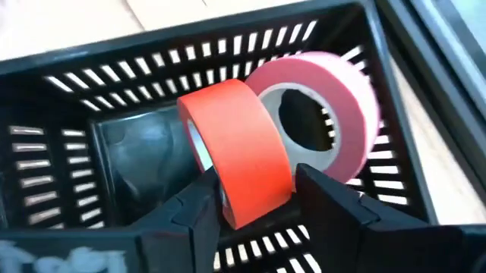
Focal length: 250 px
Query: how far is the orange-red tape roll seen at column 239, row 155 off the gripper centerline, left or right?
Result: 1.1 centimeters left
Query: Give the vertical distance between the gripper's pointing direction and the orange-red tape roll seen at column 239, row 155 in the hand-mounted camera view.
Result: 2.2 centimeters up
